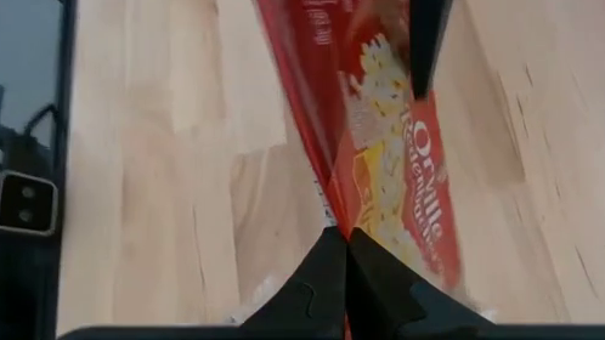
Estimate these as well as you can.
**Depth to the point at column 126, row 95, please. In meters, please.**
I'd estimate 0.335 m.

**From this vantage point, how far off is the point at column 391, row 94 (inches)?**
Roughly 4.9 in from the viewpoint.

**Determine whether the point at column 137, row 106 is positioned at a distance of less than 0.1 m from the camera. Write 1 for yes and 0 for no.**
0

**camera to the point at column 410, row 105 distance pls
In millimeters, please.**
Somewhere near 135 mm.

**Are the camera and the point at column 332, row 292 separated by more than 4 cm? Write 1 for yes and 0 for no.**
1

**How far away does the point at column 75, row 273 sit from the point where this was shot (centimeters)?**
Close to 29.6 cm.

